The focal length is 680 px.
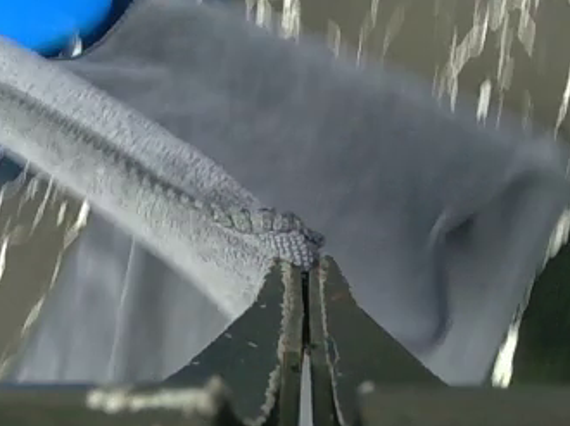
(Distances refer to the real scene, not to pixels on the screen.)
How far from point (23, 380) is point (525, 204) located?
0.34 metres

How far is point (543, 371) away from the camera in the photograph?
31.0cm

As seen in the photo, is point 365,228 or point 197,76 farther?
point 197,76

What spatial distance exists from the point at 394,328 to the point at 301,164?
110 mm

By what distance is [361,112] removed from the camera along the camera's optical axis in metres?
0.39

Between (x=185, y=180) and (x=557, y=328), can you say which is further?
(x=557, y=328)

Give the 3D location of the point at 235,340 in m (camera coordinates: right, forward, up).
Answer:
(-0.007, 0.096, -0.018)

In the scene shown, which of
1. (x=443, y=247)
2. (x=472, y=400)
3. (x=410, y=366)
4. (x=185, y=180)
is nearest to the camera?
(x=472, y=400)

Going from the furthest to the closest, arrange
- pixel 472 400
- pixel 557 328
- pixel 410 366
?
pixel 557 328 > pixel 410 366 > pixel 472 400

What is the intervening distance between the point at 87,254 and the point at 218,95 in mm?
137

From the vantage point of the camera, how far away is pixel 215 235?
0.544ft

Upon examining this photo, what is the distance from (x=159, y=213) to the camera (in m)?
0.18

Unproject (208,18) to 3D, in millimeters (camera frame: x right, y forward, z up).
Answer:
(-52, 459, 133)

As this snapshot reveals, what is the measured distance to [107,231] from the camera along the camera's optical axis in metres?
0.45

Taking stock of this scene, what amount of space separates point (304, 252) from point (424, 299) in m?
0.21

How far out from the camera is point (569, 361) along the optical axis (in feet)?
1.00

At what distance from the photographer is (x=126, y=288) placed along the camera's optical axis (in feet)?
1.42

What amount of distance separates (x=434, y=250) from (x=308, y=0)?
0.611 feet

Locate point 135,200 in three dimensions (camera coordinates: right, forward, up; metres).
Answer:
(-0.040, 0.183, 0.003)

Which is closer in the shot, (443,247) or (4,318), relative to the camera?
(443,247)

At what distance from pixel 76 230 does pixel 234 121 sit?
13.8 centimetres

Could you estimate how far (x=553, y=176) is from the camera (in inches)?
12.95

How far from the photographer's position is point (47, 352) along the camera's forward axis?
0.45 metres
